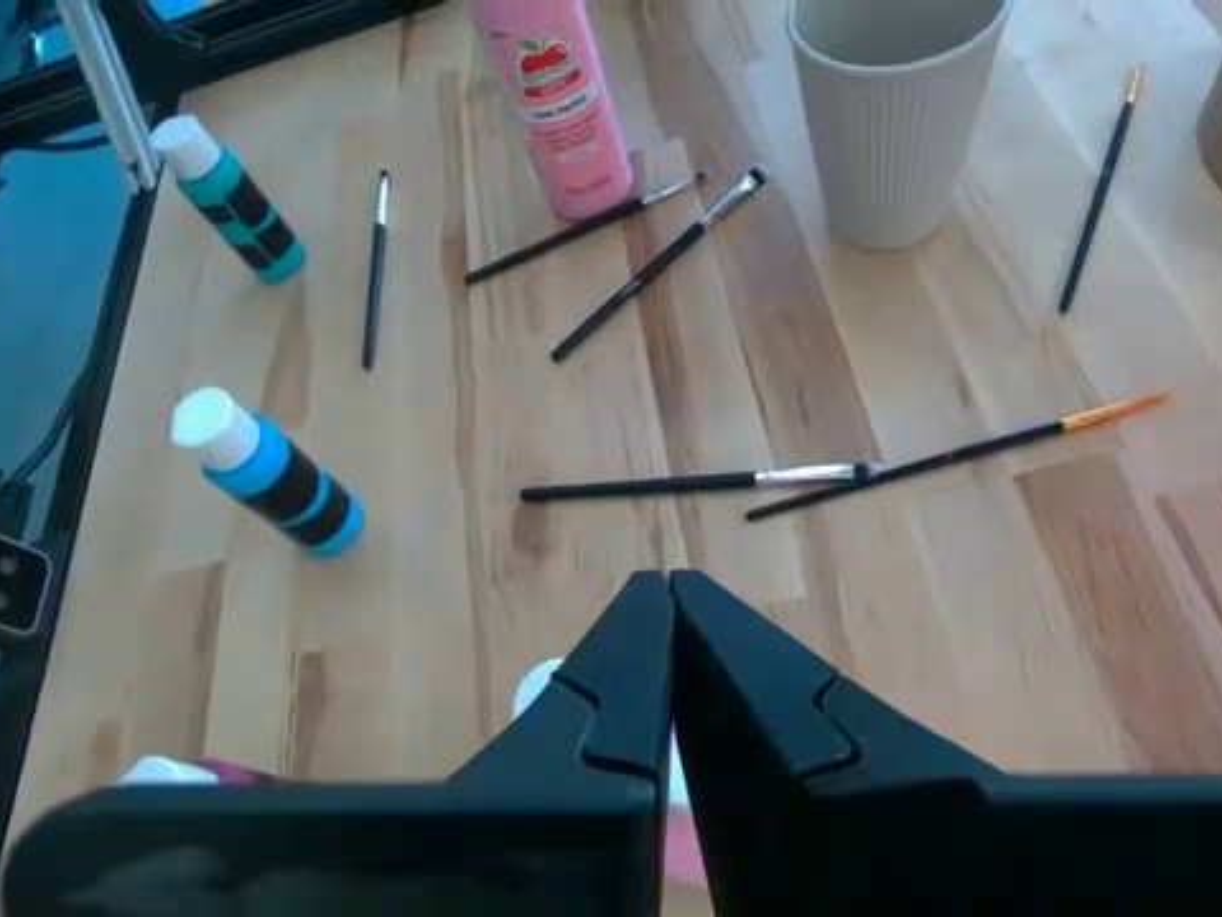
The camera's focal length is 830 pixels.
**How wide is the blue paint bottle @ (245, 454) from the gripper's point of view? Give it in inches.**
around 1.2 in

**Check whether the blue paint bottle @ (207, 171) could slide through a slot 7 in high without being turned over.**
yes

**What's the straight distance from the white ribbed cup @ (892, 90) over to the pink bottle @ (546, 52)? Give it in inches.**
around 6.0 in

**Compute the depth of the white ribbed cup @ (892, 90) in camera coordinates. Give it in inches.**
around 12.0 in

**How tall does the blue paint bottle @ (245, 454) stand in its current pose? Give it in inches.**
around 3.9 in

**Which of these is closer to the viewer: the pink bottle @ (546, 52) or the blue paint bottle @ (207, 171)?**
the pink bottle

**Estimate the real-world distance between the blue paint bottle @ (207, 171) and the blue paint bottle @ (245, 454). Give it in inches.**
around 7.7 in

